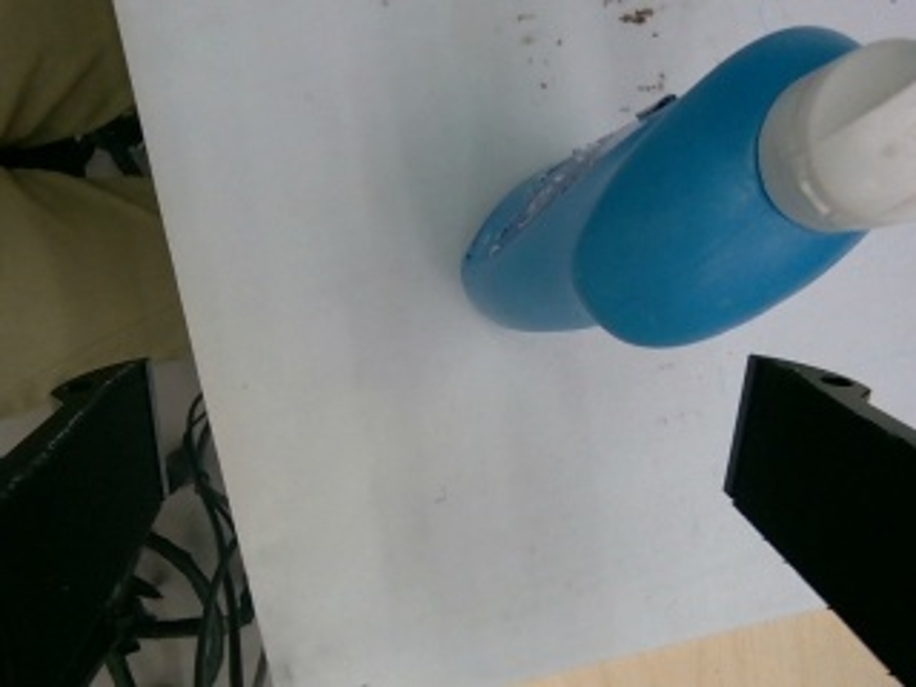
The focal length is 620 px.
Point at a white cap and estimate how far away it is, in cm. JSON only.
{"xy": [871, 133], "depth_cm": 9.7}
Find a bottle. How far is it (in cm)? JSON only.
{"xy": [691, 218], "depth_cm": 12.9}
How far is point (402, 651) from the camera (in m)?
0.309
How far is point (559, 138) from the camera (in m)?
0.296
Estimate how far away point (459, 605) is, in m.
0.309
